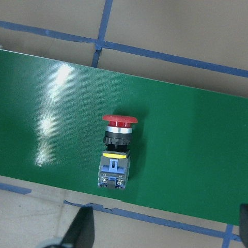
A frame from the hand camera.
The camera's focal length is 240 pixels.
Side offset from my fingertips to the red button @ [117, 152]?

1.8 in left

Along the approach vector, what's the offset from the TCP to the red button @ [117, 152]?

4.3 in

